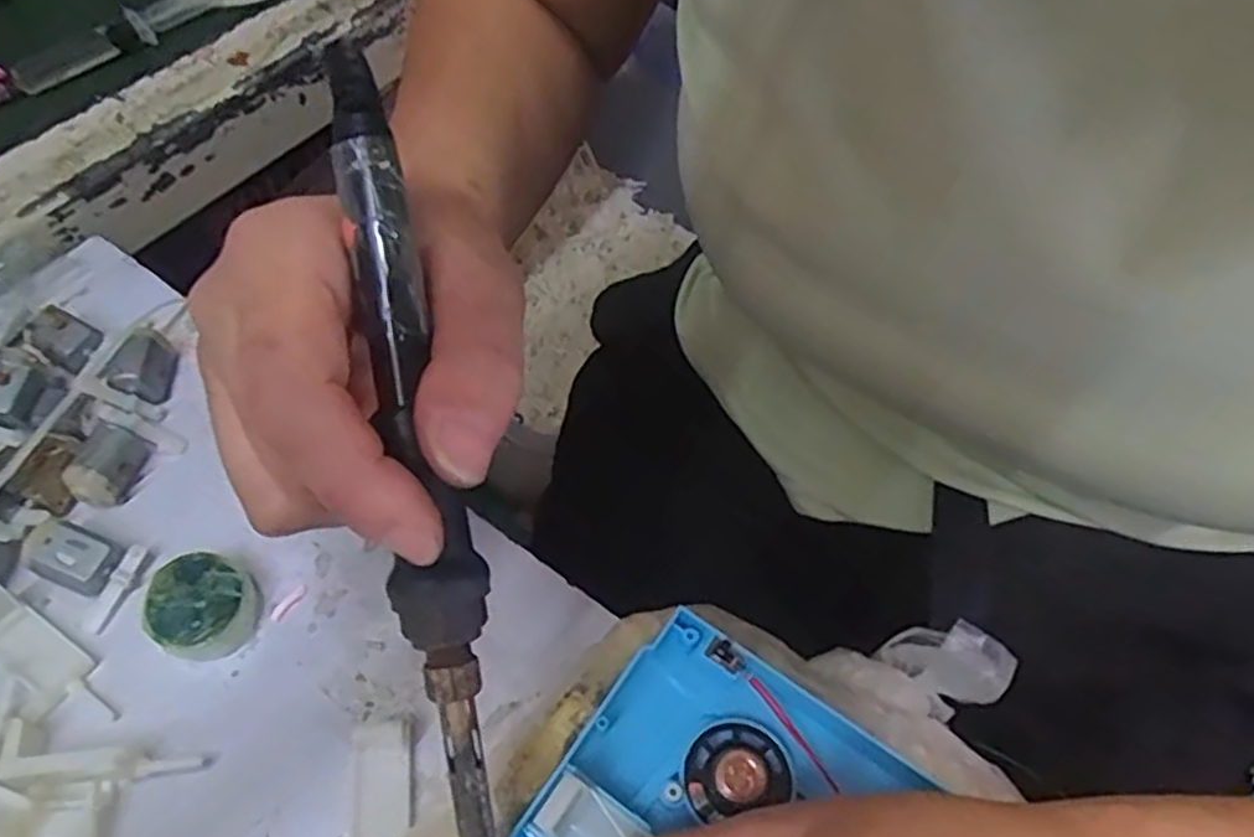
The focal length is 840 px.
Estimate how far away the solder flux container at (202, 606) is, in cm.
27.7
